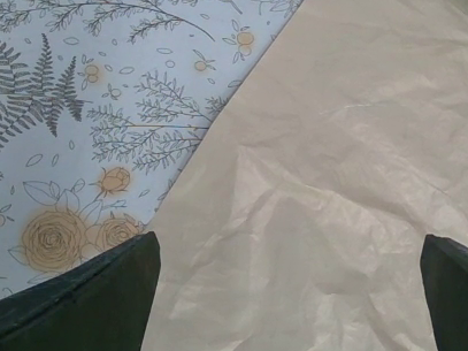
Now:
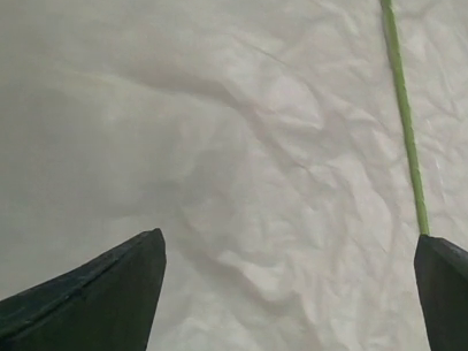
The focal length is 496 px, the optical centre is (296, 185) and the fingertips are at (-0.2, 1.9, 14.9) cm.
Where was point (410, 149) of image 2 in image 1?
out of view
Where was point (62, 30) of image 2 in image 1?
[303, 158]
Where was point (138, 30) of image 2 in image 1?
[350, 163]
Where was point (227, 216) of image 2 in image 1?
[401, 306]
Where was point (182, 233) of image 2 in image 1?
[371, 313]
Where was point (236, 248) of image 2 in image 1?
[408, 332]
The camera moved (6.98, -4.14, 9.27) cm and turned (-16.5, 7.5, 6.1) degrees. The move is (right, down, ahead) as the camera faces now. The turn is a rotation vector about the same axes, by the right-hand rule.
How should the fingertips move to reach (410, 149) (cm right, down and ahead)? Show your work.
Same point in image 1: out of view, so can't triangulate
Depth ≈ 32.2 cm
Right of the camera = (x − centre x) × depth ÷ focal length = (410 − 296) × 32.2 ÷ 496 = 7.4 cm
Down from the camera = (y − centre y) × depth ÷ focal length = (149 − 185) × 32.2 ÷ 496 = -2.3 cm
Offset = (right, down, depth) − fingertips = (7.4, -2.3, 32.2) − (-0.2, 1.9, 14.9) = (7.6, -4.2, 17.3) cm
Would closing now pinch that exact spot? no
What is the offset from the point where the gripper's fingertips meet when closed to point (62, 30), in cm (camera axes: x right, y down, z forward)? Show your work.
Same point in image 1: (303, 158)
Lens distortion: small
Corrected for the turn = (303, 158) rotated by (16.5, -7.5, -6.1) degrees = (225, 11)
Parallax in x = 225 − 62 = 163 px
Pixels from centre = 225 − 296 = -71 px
Depth = (focal length × move right − pixels from centre × move ahead) ÷ parallax = (496 × 6.98 − (-71) × 9.27) ÷ 163 = (3462.08 − (-658.17)) ÷ 163 = 4120.25 ÷ 163 = 25.3 cm
Right of the camera ≈ -12.1 cm
Down from the camera ≈ -8.0 cm
Offset = (right, down, depth) − fingertips = (-12.1, -8.0, 25.3) − (-0.2, 1.9, 14.9) = (-11.9, -9.9, 10.4) cm
Would closing now pinch that exact spot? no
